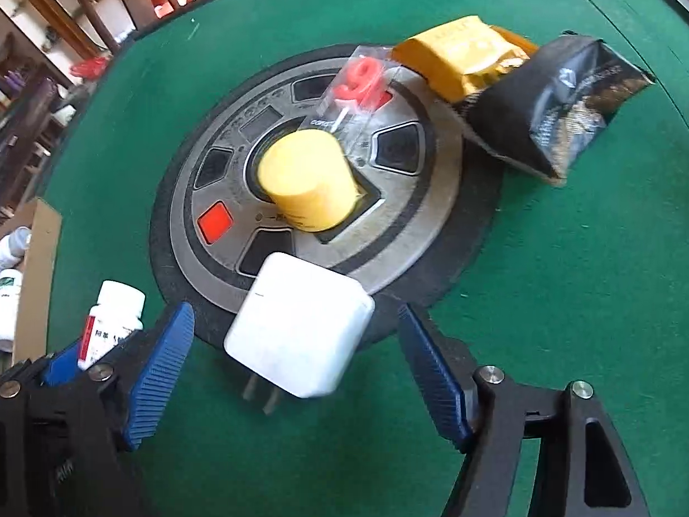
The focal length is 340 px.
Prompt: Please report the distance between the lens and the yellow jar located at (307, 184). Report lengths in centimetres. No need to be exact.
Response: Around 15 centimetres

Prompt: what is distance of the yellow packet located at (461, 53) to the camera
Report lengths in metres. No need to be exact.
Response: Around 0.16 metres

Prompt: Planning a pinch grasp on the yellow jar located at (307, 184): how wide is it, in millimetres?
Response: Around 39 millimetres

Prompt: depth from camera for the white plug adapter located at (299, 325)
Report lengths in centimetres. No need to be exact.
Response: Around 12 centimetres

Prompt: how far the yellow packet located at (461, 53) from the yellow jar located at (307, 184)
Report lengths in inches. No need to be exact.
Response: Around 5 inches

